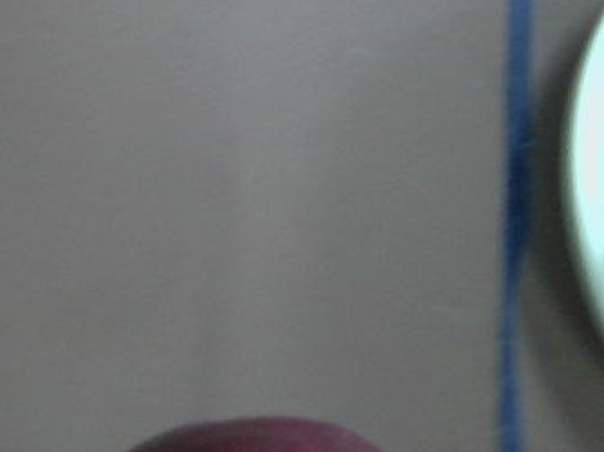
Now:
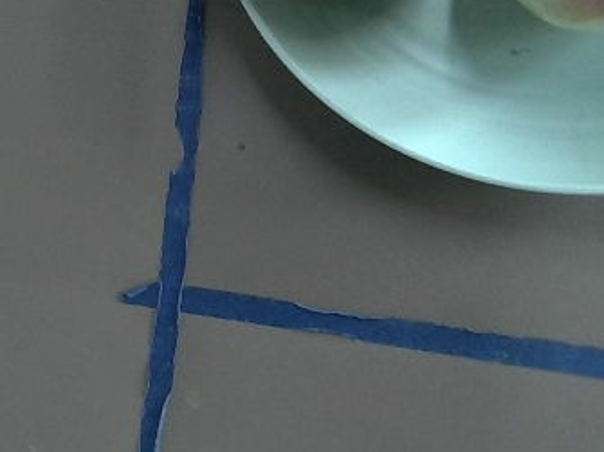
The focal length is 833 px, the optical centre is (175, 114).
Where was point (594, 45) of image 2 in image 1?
out of view
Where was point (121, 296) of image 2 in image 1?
out of view
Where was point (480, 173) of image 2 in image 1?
out of view
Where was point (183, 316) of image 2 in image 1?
out of view
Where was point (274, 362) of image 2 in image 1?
out of view
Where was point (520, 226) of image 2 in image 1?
out of view
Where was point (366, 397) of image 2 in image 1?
out of view
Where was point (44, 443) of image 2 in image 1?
out of view
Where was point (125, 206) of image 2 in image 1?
out of view
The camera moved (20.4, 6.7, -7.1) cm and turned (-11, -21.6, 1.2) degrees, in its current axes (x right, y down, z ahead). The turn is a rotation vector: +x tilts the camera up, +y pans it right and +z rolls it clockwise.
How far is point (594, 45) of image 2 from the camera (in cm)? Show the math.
In image 1: out of view, so can't triangulate
Depth by eye ~ 26.9 cm
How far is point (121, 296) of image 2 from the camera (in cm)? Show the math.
In image 1: out of view, so can't triangulate
Depth by eye ~ 31.2 cm
